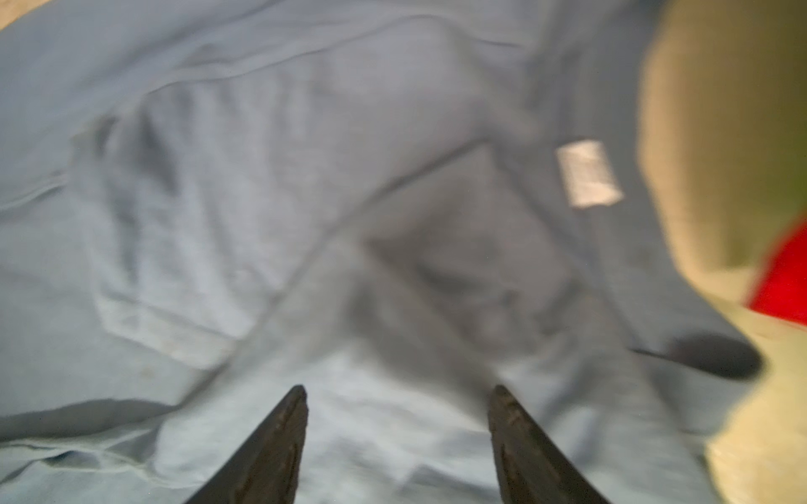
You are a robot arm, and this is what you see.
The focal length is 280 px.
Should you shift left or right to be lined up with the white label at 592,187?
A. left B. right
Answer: B
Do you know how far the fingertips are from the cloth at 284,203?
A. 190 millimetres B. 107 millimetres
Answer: B
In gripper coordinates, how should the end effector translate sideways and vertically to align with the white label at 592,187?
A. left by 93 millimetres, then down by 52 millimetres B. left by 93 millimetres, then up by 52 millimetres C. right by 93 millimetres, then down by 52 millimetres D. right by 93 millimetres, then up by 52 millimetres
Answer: D
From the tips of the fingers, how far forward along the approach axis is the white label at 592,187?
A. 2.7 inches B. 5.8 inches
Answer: A
